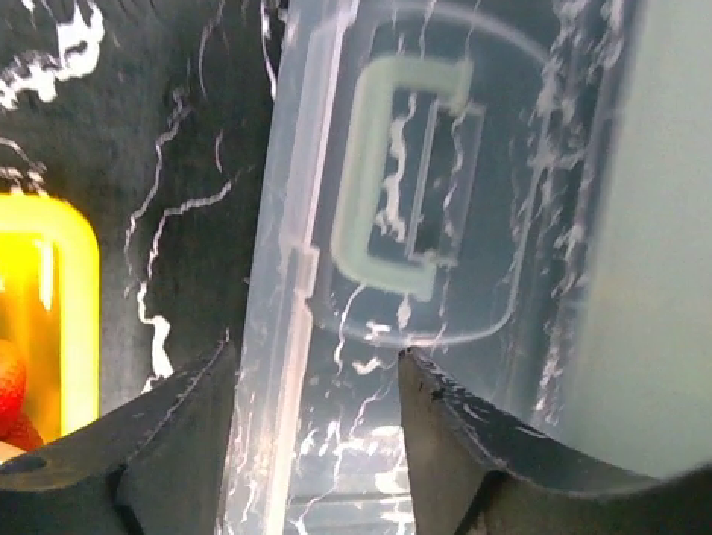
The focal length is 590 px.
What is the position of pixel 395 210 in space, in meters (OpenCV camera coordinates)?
(0.020, -0.029, 0.308)

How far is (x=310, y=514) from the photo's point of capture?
0.315m

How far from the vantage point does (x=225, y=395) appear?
0.429 feet

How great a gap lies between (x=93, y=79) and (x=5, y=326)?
0.108 metres

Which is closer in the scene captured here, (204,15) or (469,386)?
(204,15)

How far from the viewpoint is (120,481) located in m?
0.065

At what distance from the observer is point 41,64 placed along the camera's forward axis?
230 mm

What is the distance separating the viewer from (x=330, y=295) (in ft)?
0.984

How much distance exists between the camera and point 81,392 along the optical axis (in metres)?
0.196

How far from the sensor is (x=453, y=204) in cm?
32.3

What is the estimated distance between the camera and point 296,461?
306mm

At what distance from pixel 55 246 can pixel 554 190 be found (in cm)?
27.1

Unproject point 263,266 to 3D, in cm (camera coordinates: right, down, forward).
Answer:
(-4.4, 0.0, 28.1)

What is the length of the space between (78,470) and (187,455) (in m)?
0.029

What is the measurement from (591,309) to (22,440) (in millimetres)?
307

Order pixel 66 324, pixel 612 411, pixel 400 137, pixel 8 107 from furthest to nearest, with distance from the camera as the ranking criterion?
pixel 612 411
pixel 400 137
pixel 8 107
pixel 66 324

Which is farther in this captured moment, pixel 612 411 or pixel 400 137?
pixel 612 411

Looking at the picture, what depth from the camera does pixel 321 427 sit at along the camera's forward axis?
309mm

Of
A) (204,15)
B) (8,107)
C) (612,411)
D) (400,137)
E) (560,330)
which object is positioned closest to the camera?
(8,107)

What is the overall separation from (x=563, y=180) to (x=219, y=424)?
286 mm

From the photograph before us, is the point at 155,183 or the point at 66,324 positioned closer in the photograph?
the point at 66,324

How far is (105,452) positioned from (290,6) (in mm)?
240

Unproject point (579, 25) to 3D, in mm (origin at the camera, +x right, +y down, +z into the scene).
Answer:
(125, -136, 341)
